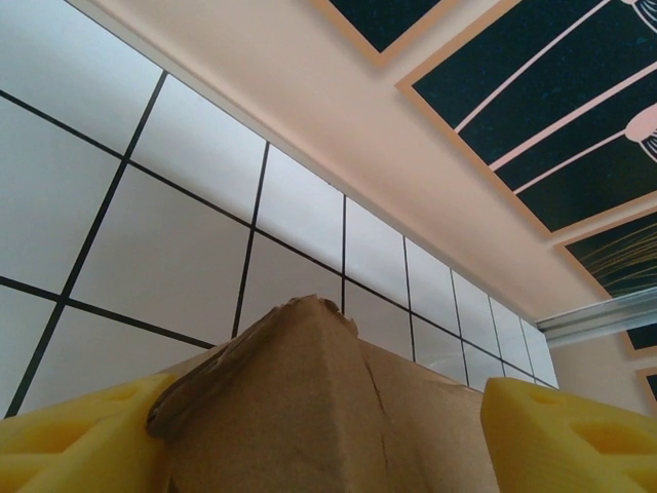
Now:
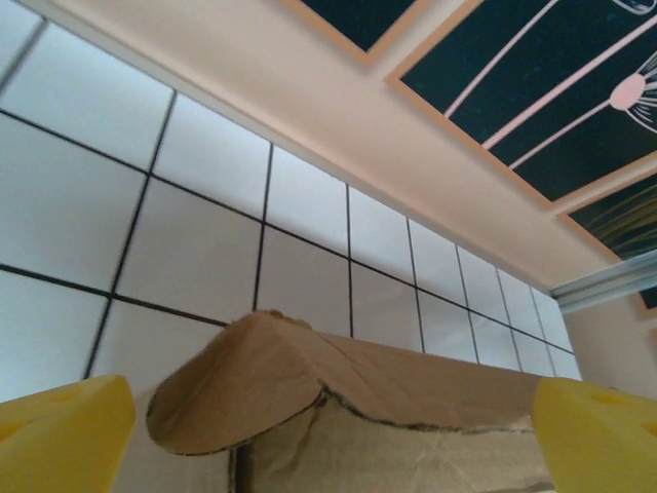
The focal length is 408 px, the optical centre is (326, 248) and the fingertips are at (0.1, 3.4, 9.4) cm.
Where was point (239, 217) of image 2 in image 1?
[226, 219]
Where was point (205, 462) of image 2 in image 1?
out of view
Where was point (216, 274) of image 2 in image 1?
[194, 282]
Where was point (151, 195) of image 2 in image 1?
[125, 184]
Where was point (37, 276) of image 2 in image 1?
out of view
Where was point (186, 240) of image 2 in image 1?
[163, 240]
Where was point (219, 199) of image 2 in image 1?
[204, 197]
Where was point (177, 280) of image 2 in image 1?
[147, 287]
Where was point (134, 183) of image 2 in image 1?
[108, 168]
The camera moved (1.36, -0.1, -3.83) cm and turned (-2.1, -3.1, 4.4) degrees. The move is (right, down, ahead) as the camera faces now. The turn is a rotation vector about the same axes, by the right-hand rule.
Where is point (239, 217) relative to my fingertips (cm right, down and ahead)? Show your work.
Match in image 1: (226, 219)
Lens distortion: small
Corrected for the turn = (226, 219) rotated by (2.1, 3.1, -4.4) degrees = (246, 211)
Disparity in x = 246 - 239 = 7 px, too small to triangulate
Depth by eye ≈ 34.2 cm
Right of the camera = (x - centre x) · depth / focal length = (239 - 326) · 34.2 / 408 = -7.3 cm
Down from the camera = (y - centre y) · depth / focal length = (217 - 248) · 34.2 / 408 = -2.6 cm
From the fingertips = (right, down, depth) - fingertips = (-7.3, -2.6, 34.2) - (0.1, 3.4, 9.4) = (-7.4, -6.0, 24.8) cm
Between the fingers? no
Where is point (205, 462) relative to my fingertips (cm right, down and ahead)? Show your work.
Match in image 1: out of view, so can't triangulate
Depth by eye ≈ 24.1 cm
Right of the camera ≈ -7.2 cm
Down from the camera ≈ 12.8 cm
From the fingertips = (right, down, depth) - fingertips = (-7.2, 12.8, 24.1) - (0.1, 3.4, 9.4) = (-7.3, 9.4, 14.7) cm
Between the fingers? no
